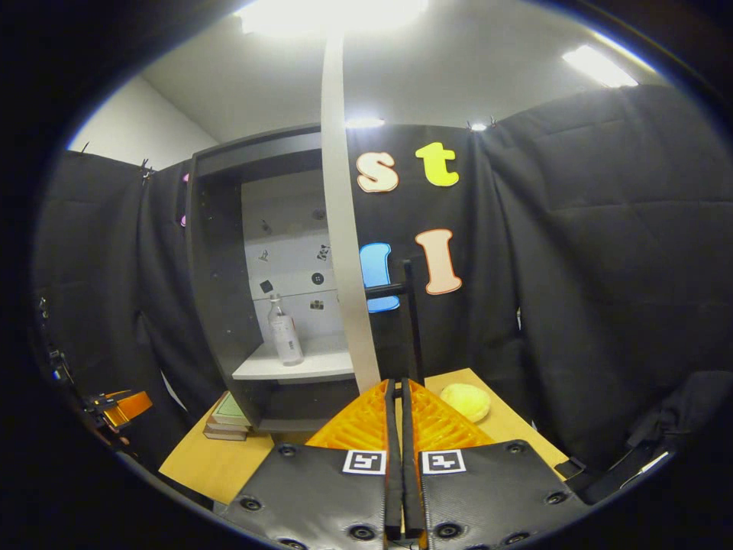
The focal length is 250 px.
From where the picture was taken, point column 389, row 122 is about 112 centimetres away.
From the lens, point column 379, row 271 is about 94 centimetres away.
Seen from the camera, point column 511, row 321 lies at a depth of 90 centimetres.
